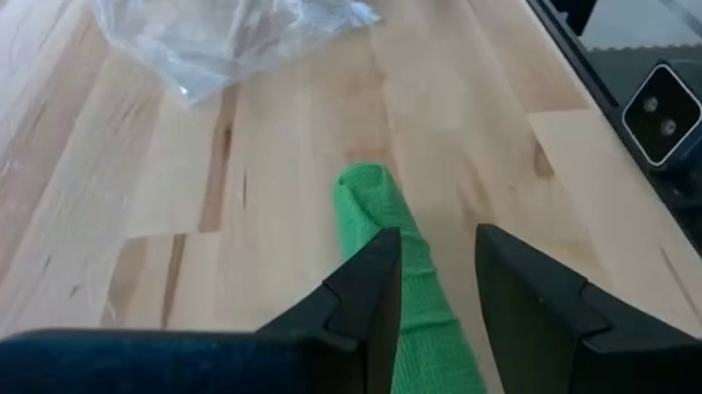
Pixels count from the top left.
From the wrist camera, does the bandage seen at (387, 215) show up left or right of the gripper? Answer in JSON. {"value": "left"}
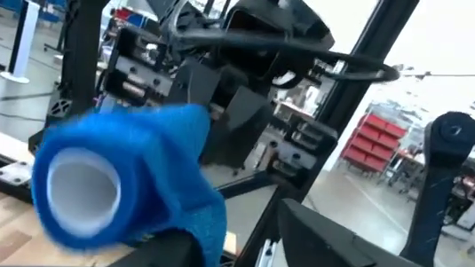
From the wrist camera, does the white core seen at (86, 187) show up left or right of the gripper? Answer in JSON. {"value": "left"}
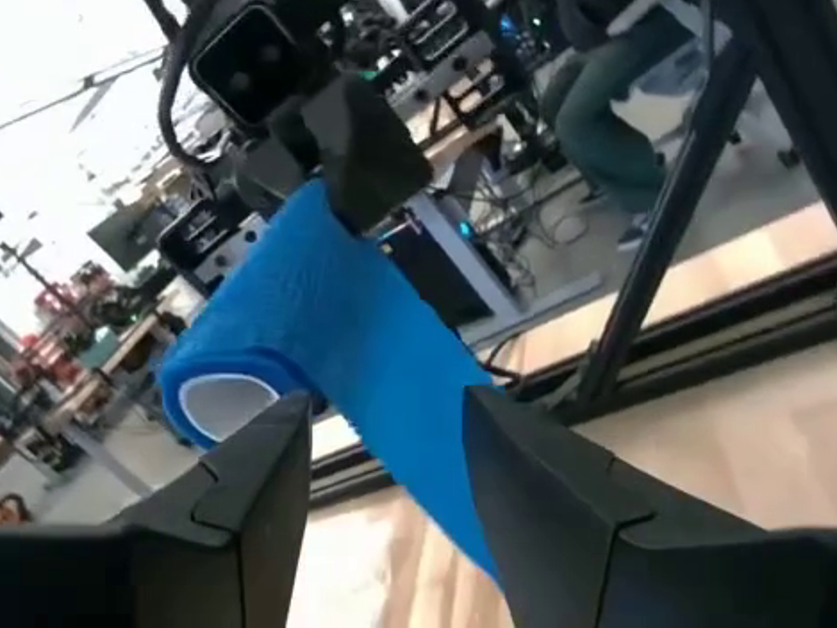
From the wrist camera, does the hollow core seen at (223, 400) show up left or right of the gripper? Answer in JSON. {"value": "left"}
